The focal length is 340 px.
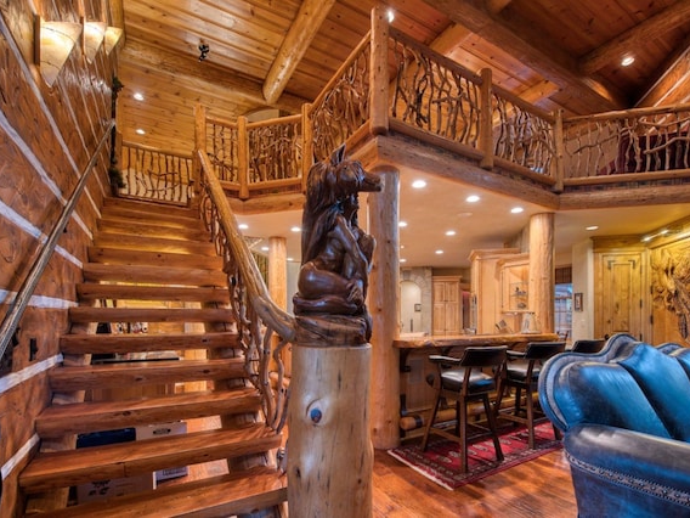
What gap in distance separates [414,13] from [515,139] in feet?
7.05

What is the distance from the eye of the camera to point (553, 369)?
5.34ft

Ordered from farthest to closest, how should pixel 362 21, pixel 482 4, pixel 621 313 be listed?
pixel 621 313, pixel 362 21, pixel 482 4

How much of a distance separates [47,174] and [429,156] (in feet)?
9.24

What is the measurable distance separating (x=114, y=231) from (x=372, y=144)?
2571 mm

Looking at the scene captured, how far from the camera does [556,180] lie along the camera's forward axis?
433cm

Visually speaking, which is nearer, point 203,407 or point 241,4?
point 203,407

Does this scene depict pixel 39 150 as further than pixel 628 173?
No

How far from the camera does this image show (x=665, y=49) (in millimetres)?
5003

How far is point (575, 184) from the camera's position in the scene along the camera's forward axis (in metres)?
4.36

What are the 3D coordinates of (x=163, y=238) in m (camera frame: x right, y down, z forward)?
(-1.73, -0.19, 3.31)

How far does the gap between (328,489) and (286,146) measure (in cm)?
443

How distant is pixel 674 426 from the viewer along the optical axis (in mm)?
1689

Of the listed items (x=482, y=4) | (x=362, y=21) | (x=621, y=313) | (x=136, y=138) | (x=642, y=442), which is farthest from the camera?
(x=136, y=138)

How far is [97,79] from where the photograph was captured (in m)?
3.13

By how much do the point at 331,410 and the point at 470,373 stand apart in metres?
2.05

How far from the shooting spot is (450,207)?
14.3ft

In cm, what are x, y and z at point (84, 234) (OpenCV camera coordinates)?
(-200, -19, 269)

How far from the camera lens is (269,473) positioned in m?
1.66

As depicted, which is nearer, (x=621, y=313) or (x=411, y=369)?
(x=411, y=369)

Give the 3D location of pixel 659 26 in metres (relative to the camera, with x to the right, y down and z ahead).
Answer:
(3.95, -2.92, 4.12)

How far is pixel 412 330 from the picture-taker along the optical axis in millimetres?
10356

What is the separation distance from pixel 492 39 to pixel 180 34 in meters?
4.44
